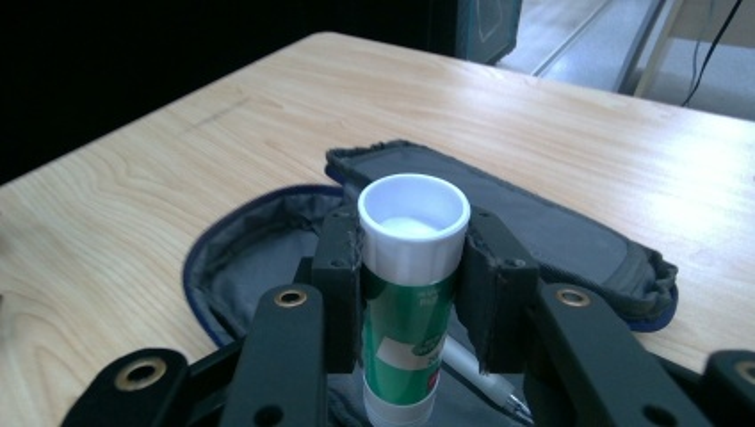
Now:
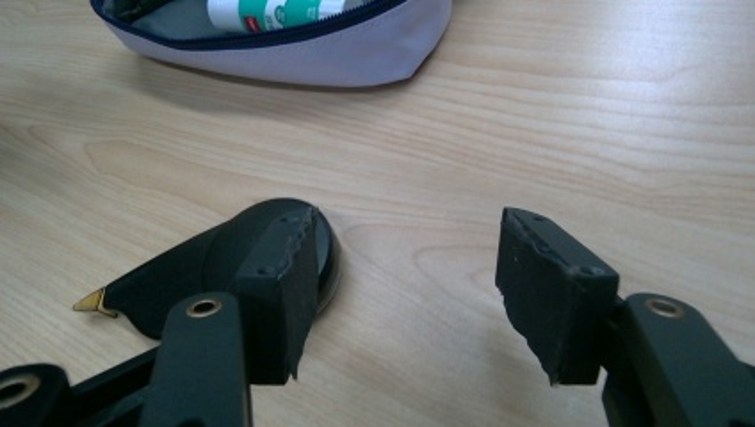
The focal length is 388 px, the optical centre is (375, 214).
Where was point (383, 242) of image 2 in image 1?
out of view
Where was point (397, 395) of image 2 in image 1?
out of view
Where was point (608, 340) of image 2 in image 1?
on the gripper
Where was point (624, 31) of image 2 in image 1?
out of view
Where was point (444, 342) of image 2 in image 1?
out of view
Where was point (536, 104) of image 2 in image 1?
out of view
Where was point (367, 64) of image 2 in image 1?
out of view
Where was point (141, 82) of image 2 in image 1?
hidden
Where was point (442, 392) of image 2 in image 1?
out of view
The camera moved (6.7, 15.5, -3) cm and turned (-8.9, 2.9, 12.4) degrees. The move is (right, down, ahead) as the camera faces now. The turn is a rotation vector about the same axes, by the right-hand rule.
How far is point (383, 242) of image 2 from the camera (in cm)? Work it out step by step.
Same point in image 1: out of view, so can't triangulate
Estimated depth ≈ 14.6 cm
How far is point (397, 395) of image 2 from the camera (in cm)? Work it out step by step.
Same point in image 1: out of view, so can't triangulate
Estimated depth ≈ 11.4 cm
